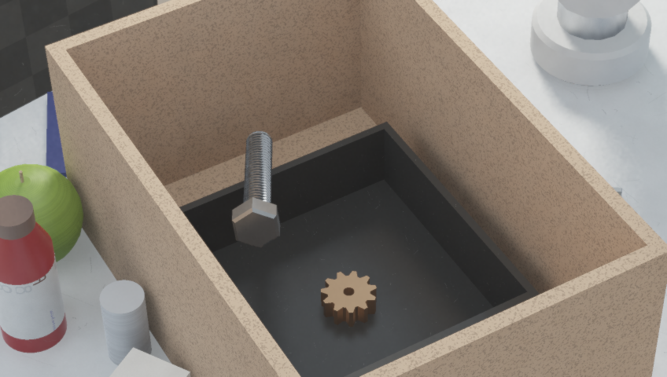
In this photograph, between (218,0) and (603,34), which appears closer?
(218,0)

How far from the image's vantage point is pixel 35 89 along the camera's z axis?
189.7 cm

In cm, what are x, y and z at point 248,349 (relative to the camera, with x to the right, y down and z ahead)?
(-5.2, 9.8, 114.4)

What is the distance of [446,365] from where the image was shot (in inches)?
44.28

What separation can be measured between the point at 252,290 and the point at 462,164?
0.589ft

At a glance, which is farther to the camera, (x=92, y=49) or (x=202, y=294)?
(x=92, y=49)

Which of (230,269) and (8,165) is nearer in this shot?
(230,269)

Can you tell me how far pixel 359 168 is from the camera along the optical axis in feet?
4.687

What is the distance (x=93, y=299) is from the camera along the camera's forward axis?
4.523ft

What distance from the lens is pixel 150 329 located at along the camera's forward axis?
4.439 ft

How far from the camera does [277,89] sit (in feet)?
4.764

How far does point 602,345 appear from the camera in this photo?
120.3cm

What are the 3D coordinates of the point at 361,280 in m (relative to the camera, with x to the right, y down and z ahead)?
(0.020, 0.067, 1.358)

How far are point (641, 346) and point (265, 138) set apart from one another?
12.99 inches

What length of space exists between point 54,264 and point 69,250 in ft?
0.247

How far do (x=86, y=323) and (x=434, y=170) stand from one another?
288 millimetres

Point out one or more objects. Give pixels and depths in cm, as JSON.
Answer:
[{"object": "bin", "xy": [370, 234], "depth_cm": 141.2}, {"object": "bottle", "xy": [28, 280], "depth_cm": 129.1}]

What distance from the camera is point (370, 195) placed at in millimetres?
1440
